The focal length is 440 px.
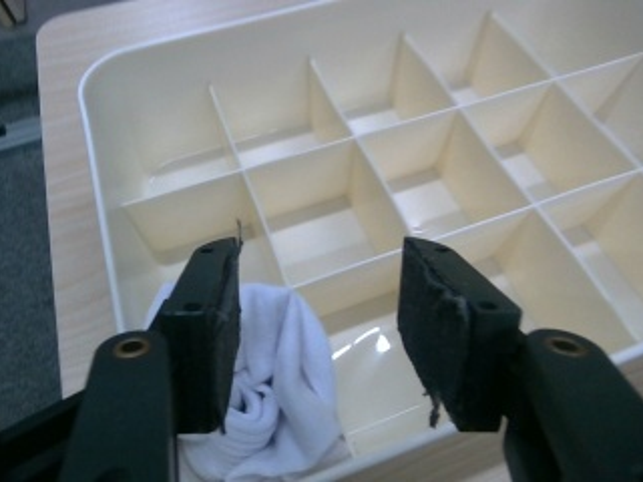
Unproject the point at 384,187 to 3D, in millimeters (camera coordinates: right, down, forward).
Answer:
(28, -24, 198)

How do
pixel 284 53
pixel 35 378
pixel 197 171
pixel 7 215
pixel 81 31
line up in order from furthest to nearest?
1. pixel 7 215
2. pixel 35 378
3. pixel 81 31
4. pixel 197 171
5. pixel 284 53

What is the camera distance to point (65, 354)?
20.8cm

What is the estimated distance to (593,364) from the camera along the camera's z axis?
66 millimetres

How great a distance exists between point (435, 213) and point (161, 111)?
6.37 inches

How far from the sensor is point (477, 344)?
2.87 inches

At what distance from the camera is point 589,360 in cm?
6.7

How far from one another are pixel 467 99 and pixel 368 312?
16.5 cm

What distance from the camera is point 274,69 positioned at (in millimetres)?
239

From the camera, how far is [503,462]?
18.7 centimetres

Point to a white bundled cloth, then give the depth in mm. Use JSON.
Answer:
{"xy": [278, 386], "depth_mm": 148}

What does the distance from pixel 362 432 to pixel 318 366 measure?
2.35 inches

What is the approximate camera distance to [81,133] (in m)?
0.276

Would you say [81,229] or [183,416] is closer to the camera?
[183,416]

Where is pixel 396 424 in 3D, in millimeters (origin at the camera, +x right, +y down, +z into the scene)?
(33, 81, 194)

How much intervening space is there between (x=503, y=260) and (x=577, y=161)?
0.067 meters

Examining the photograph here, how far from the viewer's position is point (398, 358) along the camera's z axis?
0.209 meters

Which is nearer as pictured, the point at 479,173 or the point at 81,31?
the point at 479,173

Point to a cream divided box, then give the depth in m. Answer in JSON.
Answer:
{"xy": [420, 189], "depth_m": 0.258}
